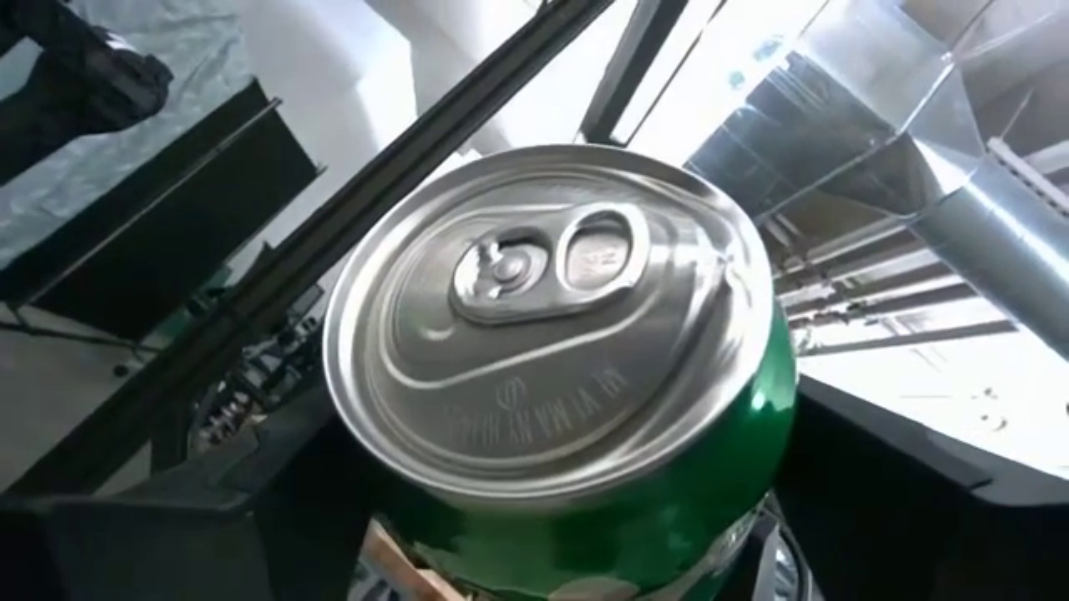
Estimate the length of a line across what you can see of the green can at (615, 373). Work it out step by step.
True span ≈ 6.7 cm
Edges: (328, 373), (795, 373)
Apparent span = 795 - 328 = 467 px
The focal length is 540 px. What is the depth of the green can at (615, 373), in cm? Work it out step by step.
Depth = focal length × true span / apparent span = 540 × 6.7 / 467 = 7.7 cm
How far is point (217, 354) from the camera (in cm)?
44.7
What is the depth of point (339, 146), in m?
3.260
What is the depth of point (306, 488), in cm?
7.0
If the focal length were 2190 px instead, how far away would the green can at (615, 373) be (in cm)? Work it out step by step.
Depth = focal length × true span / apparent span = 2190 × 6.7 / 467 = 31.4 cm
